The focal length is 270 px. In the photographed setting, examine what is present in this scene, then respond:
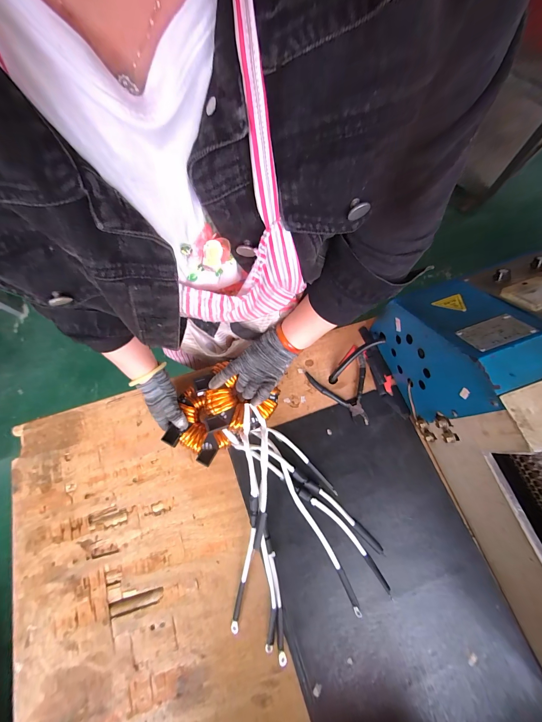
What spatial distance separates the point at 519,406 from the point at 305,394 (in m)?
0.338

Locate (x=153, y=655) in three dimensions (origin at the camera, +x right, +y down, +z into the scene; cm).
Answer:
(-19.7, 49.5, 45.5)

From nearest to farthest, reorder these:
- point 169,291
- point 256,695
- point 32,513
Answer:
point 169,291 → point 256,695 → point 32,513

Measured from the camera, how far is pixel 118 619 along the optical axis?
472 millimetres

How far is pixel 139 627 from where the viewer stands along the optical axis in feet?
1.529

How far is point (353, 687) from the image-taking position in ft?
1.430

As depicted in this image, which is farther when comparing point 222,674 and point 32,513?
point 32,513

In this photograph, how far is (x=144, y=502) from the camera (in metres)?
0.527

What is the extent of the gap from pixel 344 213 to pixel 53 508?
70.4cm

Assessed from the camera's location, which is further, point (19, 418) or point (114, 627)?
point (19, 418)

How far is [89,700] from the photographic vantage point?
1.437 feet

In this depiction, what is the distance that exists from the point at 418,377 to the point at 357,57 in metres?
0.438

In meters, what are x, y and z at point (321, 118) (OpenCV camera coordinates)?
(0.030, -0.144, 0.162)

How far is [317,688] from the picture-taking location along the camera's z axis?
17.20 inches

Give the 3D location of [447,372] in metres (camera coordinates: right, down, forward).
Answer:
(0.261, 0.017, 0.402)

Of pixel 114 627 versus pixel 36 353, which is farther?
pixel 36 353

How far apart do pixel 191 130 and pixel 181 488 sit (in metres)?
0.549

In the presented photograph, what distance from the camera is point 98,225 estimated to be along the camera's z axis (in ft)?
0.511

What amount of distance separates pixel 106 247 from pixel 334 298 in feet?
0.841

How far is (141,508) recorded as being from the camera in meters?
0.524

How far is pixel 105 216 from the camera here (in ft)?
0.515

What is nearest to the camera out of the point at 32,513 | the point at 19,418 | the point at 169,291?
the point at 169,291

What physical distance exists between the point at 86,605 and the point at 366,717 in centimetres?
49.6
